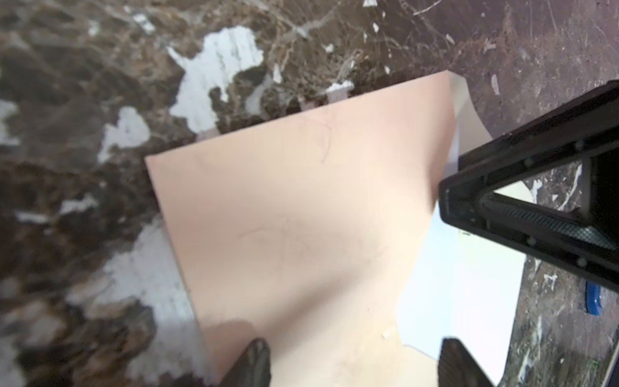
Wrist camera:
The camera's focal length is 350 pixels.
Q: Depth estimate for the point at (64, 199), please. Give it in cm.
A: approx. 7.7 centimeters
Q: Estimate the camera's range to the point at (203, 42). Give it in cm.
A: approx. 8.7 centimeters
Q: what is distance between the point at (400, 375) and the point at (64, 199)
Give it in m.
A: approx. 0.123 meters
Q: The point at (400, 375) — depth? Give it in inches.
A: approx. 5.5 inches
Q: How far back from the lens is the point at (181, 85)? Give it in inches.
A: approx. 3.4 inches
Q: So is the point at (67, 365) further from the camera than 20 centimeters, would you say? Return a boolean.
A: false
